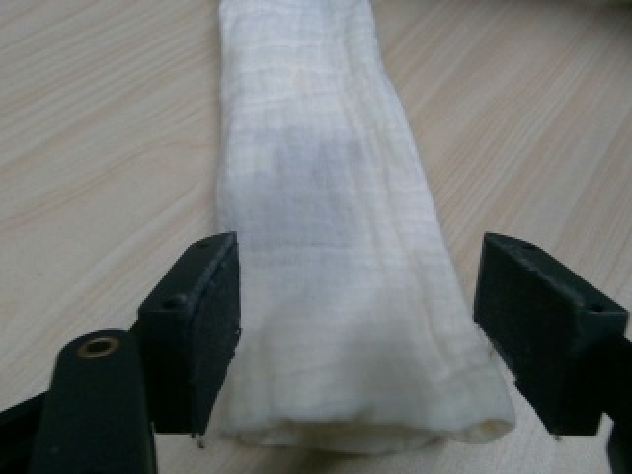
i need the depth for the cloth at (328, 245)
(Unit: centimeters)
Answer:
14.8 centimeters
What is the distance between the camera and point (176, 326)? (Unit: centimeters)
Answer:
6.7 centimeters
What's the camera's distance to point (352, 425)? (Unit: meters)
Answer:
0.124 meters
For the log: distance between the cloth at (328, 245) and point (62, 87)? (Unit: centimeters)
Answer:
14.2 centimeters
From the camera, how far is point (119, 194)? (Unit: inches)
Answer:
6.4 inches
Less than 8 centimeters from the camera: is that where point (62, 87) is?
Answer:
No
